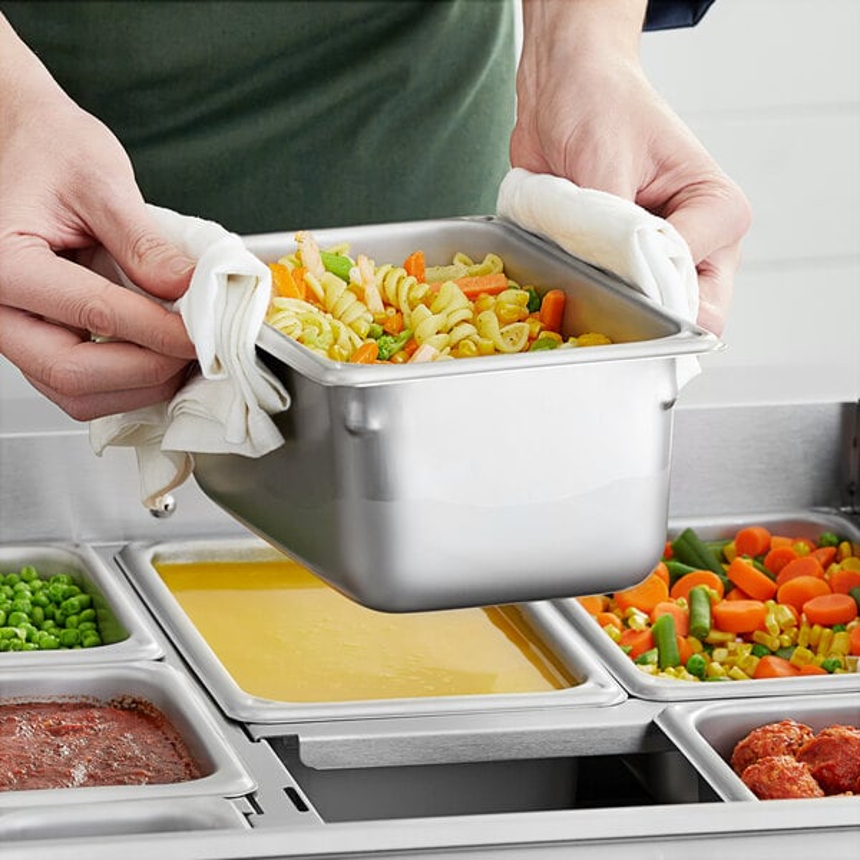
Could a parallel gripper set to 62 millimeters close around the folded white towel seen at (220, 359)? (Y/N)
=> N.
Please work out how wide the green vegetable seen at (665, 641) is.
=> 10 millimeters.
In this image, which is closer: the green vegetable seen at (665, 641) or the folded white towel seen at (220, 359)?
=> The folded white towel.
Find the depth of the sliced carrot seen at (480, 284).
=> 1099 millimeters.
